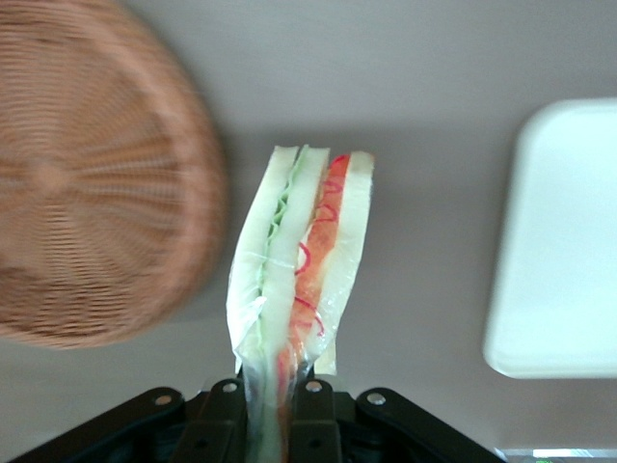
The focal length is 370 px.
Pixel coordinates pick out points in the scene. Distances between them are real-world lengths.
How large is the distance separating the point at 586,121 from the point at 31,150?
1.460 ft

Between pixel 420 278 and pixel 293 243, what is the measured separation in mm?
238

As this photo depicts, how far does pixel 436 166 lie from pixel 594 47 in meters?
0.135

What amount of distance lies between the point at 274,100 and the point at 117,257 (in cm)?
19.9

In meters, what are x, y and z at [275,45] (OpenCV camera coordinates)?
(-0.027, -0.142, 0.277)

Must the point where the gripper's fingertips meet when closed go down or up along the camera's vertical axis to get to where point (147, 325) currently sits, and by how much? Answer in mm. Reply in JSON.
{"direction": "down", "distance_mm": 24}

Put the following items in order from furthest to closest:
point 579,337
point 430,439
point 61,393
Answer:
point 61,393, point 579,337, point 430,439

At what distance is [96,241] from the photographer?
334mm

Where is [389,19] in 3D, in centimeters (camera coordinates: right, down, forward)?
(5.7, -15.6, 26.8)

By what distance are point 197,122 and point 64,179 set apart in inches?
5.87

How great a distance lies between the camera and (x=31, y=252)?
338mm

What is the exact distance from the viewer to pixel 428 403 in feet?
1.362

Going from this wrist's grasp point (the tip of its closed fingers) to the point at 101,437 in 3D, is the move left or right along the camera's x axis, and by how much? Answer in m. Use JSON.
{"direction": "left", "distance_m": 0.040}

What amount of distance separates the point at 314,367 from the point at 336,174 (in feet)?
0.267

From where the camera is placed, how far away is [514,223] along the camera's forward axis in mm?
325

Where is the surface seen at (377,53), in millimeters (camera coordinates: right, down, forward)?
(49, -136, 277)

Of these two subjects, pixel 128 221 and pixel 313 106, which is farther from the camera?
pixel 128 221

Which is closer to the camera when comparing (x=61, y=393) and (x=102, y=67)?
(x=102, y=67)

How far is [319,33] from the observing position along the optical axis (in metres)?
0.273

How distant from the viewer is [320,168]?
0.552ft

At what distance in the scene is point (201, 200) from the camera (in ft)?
0.929

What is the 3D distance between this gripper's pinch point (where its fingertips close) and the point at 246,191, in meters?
0.188

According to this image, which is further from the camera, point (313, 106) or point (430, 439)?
point (313, 106)

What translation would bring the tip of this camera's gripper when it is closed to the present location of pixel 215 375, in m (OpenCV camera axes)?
(-0.093, 0.100, 0.246)

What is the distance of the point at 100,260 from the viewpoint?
0.340 metres

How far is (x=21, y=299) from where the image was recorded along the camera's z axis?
1.100 ft

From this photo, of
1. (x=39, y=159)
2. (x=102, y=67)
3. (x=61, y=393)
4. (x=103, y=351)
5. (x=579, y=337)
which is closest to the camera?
(x=102, y=67)
